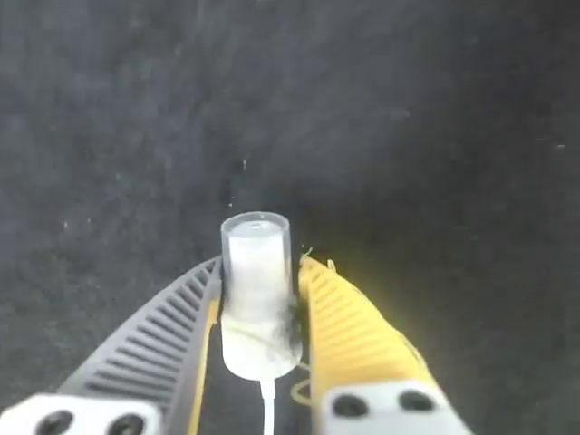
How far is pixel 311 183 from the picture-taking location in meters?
0.137

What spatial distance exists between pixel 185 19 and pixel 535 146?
0.115 meters

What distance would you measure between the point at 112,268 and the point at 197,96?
69mm

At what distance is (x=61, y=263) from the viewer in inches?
5.80

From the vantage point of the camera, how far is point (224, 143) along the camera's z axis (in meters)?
0.133

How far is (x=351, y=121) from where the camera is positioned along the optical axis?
130 mm

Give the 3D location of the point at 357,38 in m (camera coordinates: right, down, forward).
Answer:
(0.020, -0.053, 0.121)

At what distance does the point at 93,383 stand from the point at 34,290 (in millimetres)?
89

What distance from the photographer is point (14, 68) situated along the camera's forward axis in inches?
4.96

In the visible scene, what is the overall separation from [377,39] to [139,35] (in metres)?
0.071

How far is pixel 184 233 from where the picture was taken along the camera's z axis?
0.468ft

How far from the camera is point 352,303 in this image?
11.1 cm

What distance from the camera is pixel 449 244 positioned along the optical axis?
0.471 ft

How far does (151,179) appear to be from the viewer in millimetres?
137

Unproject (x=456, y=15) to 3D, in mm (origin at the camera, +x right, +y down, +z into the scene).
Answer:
(48, -59, 119)

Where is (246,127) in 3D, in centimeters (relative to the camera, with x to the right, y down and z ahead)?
(-1.4, -3.0, 13.1)

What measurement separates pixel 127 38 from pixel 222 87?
0.102 ft
